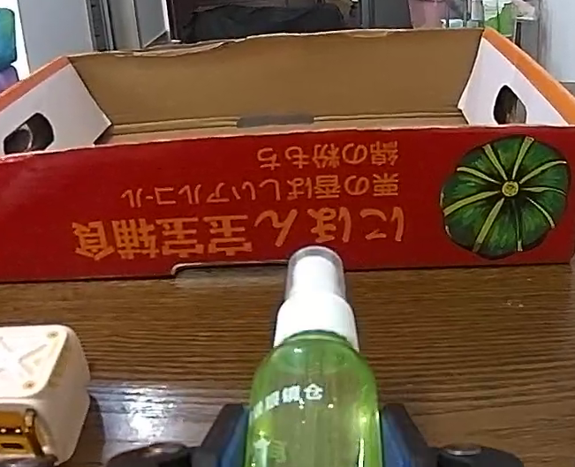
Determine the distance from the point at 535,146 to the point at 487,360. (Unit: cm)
9.5
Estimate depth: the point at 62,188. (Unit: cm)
29.1
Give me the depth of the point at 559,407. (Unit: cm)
21.4
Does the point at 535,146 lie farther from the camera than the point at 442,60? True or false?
false
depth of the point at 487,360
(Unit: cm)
24.2
